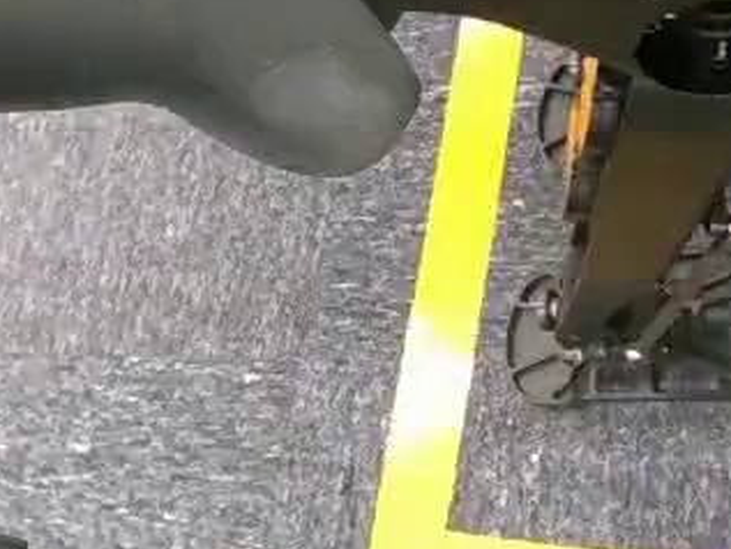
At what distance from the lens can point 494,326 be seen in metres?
0.675

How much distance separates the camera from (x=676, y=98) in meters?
0.313

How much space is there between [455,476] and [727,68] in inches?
15.91

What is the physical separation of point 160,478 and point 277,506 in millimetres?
115

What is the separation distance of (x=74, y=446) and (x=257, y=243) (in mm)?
230

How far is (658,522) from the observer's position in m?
0.575

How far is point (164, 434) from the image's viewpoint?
2.593 ft

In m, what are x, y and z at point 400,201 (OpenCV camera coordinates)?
(0.026, -0.053, 0.750)

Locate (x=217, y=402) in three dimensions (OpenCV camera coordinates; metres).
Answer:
(-0.113, 0.100, 0.774)

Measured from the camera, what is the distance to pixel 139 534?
76.9cm

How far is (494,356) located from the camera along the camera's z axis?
66.7 centimetres

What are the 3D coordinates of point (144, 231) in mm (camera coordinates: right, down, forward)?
(-189, -35, 877)

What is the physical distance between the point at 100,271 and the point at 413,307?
1.053 feet

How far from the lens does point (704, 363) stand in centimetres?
58.5

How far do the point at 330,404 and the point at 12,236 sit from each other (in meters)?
0.413

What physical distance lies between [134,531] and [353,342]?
0.761 feet

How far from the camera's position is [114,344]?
0.852 metres

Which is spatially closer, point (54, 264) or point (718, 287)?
point (718, 287)

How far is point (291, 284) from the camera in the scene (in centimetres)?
77.6

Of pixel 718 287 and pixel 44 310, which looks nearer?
pixel 718 287
